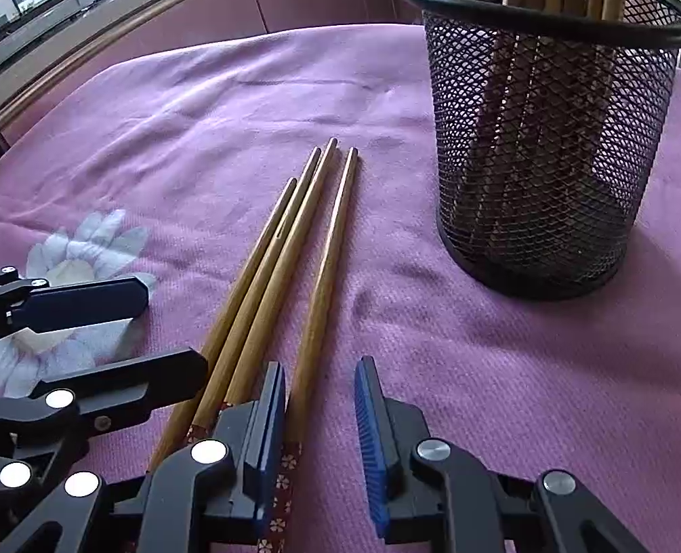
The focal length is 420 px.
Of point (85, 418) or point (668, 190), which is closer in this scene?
point (85, 418)

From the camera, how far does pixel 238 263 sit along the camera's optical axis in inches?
6.64

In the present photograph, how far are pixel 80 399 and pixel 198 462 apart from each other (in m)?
0.046

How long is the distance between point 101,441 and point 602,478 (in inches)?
6.48

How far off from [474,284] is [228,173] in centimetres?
14.0

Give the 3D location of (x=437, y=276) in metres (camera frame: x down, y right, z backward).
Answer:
(0.000, 0.034, -0.144)

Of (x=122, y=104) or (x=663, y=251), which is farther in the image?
(x=122, y=104)

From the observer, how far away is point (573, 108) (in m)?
0.079

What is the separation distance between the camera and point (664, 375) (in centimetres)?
10.0

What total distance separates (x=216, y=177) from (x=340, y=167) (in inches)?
2.68

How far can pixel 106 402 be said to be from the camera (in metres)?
0.093

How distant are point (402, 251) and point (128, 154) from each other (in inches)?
8.40

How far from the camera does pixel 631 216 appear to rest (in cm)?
10.9

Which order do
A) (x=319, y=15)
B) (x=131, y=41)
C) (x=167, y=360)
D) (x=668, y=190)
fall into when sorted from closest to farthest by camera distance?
1. (x=167, y=360)
2. (x=668, y=190)
3. (x=131, y=41)
4. (x=319, y=15)

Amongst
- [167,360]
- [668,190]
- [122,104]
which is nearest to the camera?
[167,360]

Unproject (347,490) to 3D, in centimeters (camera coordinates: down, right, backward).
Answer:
(6.0, 0.3, -10.5)

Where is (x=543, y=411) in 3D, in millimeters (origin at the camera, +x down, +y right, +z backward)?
(39, 59, -106)

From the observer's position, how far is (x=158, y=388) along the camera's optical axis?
109 mm

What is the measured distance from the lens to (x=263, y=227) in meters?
0.176

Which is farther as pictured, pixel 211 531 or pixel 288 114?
pixel 288 114

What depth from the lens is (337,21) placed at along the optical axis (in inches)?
49.13

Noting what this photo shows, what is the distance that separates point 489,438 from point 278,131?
193 millimetres

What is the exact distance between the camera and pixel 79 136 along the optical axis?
1.012 ft
